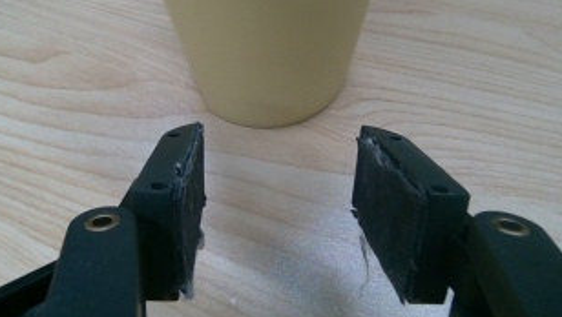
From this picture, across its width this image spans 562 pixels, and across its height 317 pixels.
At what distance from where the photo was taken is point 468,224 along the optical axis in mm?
75

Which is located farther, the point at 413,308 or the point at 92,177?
the point at 92,177

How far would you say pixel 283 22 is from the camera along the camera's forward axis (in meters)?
0.116

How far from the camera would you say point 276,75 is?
0.447 ft

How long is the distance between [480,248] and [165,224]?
0.181ft

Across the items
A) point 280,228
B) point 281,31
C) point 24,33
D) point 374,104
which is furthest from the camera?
point 24,33

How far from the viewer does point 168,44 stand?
0.196m

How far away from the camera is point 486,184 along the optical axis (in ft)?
0.488

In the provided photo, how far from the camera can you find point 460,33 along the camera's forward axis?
0.637 ft

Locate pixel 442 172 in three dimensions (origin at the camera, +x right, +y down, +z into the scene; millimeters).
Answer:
(32, 3, 83)

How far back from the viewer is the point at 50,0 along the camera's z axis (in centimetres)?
22.3

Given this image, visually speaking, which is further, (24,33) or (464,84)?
(24,33)

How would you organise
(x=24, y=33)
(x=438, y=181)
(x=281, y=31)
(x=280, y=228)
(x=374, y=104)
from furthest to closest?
1. (x=24, y=33)
2. (x=374, y=104)
3. (x=280, y=228)
4. (x=281, y=31)
5. (x=438, y=181)

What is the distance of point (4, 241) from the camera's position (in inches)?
5.46

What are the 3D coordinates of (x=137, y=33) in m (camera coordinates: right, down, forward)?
(-0.076, -0.066, 0.202)

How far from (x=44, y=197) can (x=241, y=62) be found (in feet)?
0.310

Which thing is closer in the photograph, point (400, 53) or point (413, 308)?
point (413, 308)

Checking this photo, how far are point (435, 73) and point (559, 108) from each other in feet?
0.159

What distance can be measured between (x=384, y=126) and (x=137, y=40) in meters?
0.131

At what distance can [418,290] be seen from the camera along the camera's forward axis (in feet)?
0.267

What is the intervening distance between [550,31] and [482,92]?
0.182 feet

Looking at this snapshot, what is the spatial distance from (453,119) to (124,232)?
0.141 meters

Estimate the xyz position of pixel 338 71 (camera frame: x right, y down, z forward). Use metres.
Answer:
(0.022, -0.033, 0.153)
